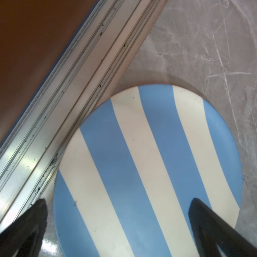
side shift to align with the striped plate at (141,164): Right 0.8 inches
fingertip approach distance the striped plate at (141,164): 2.0 inches
